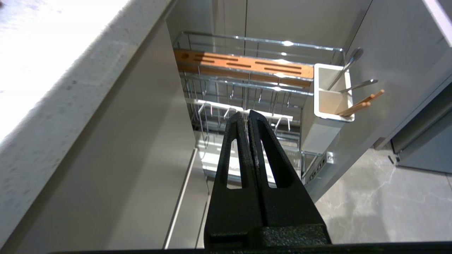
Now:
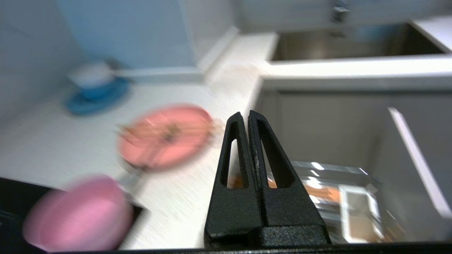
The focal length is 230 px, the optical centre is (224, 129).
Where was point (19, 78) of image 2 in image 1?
out of view
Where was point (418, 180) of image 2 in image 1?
[427, 15]
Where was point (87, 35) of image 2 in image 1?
out of view
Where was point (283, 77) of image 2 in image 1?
out of view
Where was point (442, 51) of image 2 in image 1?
out of view
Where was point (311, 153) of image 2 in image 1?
[282, 31]
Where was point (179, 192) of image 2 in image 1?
out of view
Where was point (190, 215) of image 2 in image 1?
[87, 4]
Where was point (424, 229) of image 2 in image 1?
[417, 76]
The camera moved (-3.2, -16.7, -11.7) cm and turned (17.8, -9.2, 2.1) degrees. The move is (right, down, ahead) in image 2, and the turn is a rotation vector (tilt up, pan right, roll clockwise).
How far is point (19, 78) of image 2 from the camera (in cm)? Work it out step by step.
Match in image 1: out of view, so can't triangulate
Estimated depth ~ 65.5 cm
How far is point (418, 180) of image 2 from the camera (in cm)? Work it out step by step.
Match in image 1: (427, 15)
Lens distortion: small
Without the rotation = (427, 15) rotated by (-17.8, 9.2, -2.1) degrees = (471, 75)
Disparity in y = 75 - 180 = -105 px
Pixels from centre = 75 - 129 = -54 px
Depth = (focal length * move down - pixels from centre * move ahead) / disparity = (230 * (-16.7) - (-54) * (-11.7)) / (-105) = (-3841 - 631.8) / (-105) = -4472.8 / (-105) = 42.6 cm
